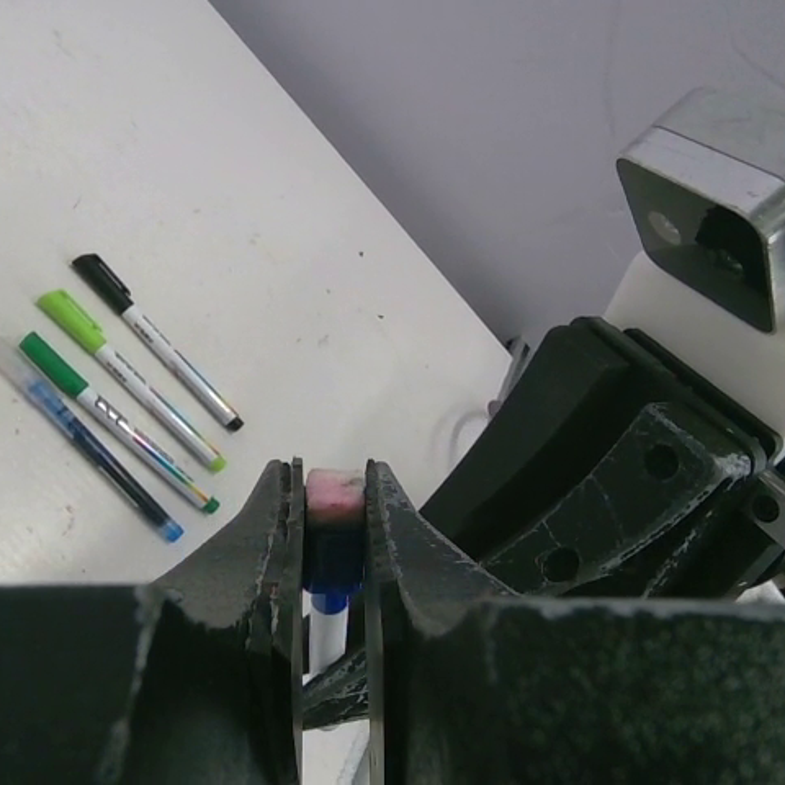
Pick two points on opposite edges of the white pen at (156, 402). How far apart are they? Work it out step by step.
Real span: about 13.8 cm
Opposite edges: (48, 294), (221, 468)
Apparent span = sqrt((221 - 48)^2 + (468 - 294)^2) = 245 px
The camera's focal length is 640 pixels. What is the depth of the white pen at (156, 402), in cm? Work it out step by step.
Distance = focal length * real span / apparent span = 640 * 13.8 / 245 = 36.0 cm
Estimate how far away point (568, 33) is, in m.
0.52
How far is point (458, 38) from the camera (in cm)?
55.4
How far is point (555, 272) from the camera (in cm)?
64.1
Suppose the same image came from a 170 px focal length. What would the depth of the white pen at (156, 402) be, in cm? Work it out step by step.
Distance = focal length * real span / apparent span = 170 * 13.8 / 245 = 9.6 cm
